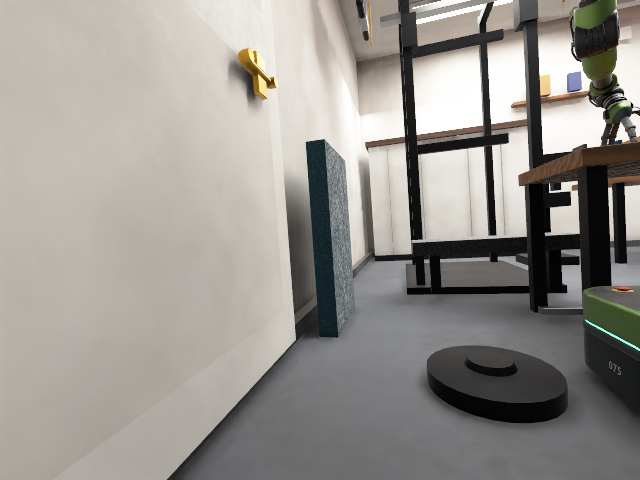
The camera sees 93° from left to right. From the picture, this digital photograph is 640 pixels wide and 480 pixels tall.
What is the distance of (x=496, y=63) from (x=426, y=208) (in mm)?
2251

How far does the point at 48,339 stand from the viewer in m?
0.402

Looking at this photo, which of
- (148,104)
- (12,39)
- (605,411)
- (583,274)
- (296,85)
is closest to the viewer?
(12,39)

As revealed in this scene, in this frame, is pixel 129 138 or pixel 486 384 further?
pixel 486 384

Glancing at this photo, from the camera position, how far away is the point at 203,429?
0.684m

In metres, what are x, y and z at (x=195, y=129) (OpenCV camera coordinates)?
(-0.292, -0.259, 0.718)

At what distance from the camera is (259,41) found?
109.2cm

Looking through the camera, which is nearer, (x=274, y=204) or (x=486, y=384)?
(x=486, y=384)

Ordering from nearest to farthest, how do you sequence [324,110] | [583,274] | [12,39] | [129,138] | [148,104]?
1. [12,39]
2. [129,138]
3. [148,104]
4. [583,274]
5. [324,110]

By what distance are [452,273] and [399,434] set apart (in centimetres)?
206.1

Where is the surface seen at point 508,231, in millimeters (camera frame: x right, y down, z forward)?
(2319, -105, 3765)

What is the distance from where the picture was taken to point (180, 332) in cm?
63.3

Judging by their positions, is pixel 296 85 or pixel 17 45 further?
pixel 296 85

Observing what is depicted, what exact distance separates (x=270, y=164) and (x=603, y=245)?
119.1cm

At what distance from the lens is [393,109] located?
4567 mm

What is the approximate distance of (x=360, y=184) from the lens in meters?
4.329

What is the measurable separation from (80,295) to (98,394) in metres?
0.154

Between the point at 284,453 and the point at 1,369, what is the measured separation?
55.7cm

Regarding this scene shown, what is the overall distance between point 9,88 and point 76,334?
1.077 feet

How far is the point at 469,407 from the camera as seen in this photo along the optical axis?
2.584ft

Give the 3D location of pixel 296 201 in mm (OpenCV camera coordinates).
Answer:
(-128, -210, 1673)

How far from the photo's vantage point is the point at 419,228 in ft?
7.065

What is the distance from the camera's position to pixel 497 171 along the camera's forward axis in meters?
3.761
